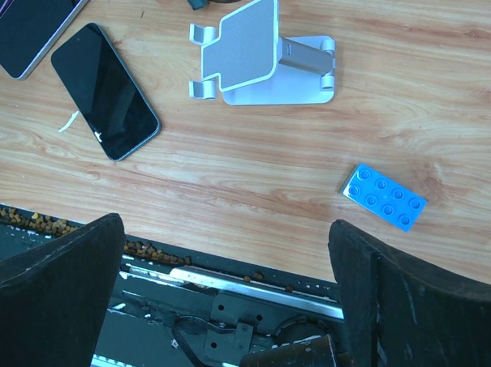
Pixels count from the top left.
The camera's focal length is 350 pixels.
the blue brick at pixel <372, 189> physical width: 1.2 inches
the phone stand at pixel <273, 69> vs the blue brick at pixel <372, 189> farther: the blue brick
real distance the phone stand at pixel <273, 69> to the blue brick at pixel <372, 189>: 5.3 inches
the blue brick at pixel <372, 189> actual length: 2.5 inches
